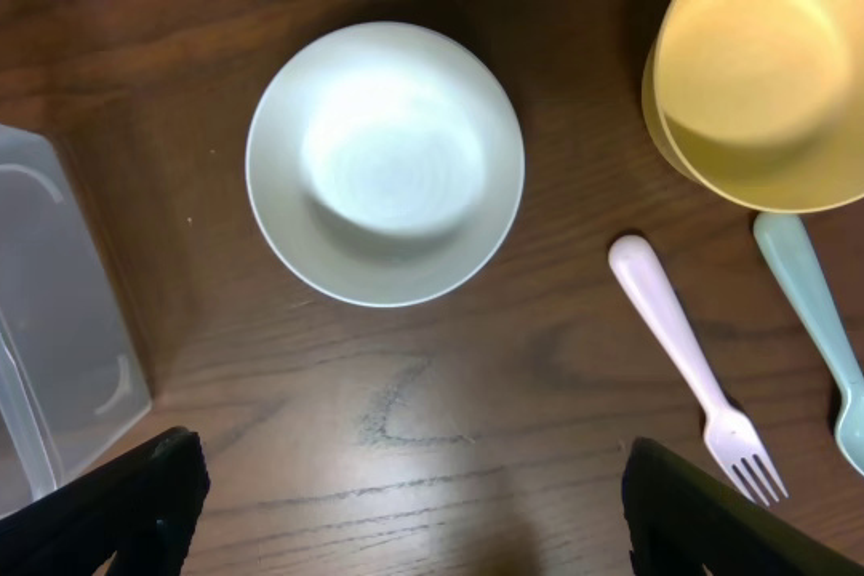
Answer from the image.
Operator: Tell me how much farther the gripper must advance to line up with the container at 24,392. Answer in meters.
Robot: 0.083
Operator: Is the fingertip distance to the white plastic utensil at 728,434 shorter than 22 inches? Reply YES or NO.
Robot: YES
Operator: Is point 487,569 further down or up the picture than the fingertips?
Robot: down
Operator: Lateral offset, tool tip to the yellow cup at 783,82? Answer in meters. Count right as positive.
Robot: 0.180
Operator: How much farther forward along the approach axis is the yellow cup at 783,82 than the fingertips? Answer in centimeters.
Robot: 19.5
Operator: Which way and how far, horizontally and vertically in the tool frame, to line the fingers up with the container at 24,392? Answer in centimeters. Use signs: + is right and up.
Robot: -14.1, -4.4
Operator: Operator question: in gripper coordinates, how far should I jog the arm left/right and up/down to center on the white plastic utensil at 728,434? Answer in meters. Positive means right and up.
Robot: 0.171, -0.115
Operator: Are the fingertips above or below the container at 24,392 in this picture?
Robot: below
